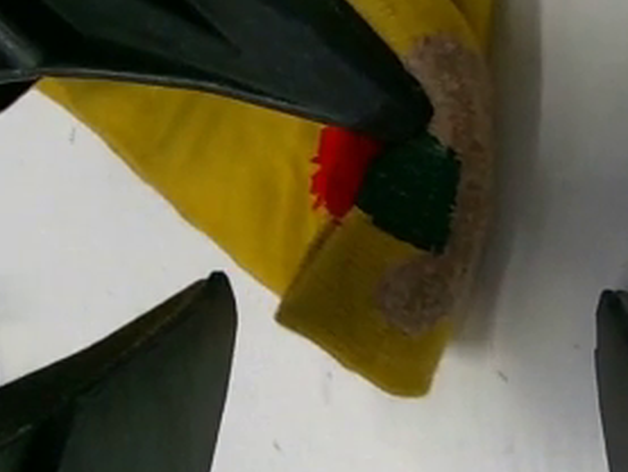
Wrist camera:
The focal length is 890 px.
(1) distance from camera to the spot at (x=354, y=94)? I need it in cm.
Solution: 14.8 cm.
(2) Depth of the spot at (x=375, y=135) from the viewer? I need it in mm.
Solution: 152 mm.
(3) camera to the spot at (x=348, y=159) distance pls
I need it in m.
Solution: 0.157 m.
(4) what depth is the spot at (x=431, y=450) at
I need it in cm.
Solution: 19.0 cm.
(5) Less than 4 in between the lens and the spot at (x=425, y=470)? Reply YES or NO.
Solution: NO.
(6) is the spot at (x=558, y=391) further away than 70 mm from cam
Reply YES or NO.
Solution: YES.
